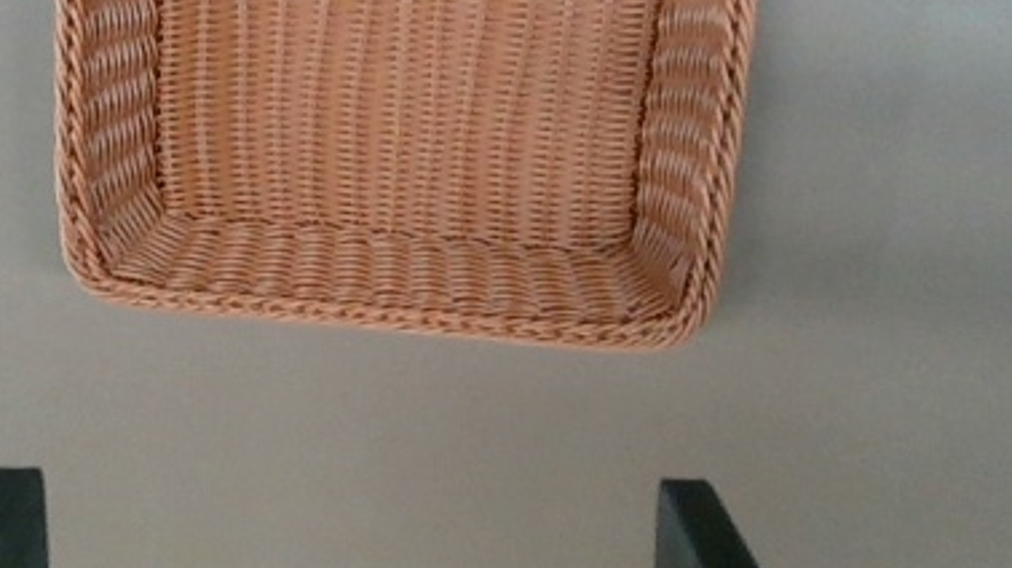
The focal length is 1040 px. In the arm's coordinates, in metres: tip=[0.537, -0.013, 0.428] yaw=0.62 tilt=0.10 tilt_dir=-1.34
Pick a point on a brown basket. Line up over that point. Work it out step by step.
Brown basket: pixel (384, 84)
Where the gripper would land: (427, 119)
Gap right in the picture ≈ -0.024 m
Gap up in the picture ≈ 0.021 m
Picture right, in the arm's axes = (cos(yaw), sin(yaw)) = (cos(0.62), sin(0.62)) = (0.814, 0.581)
Picture up, in the arm's axes = (-sin(yaw), cos(yaw)) = (-0.581, 0.814)
Move = gap right * picture right + gap up * picture up = -0.024 * (0.814, 0.581) + 0.021 * (-0.581, 0.814) = (-0.032, 0.003) m
Target = tip + move = (0.537, -0.013) + (-0.032, 0.003) = (0.505, -0.010) m
Length of the move = sqrt((-0.032)^2 + 0.003^2) = 0.032 m
Lined up to begin with (within 0.02 m)? 0.032 >= 0.02, so no
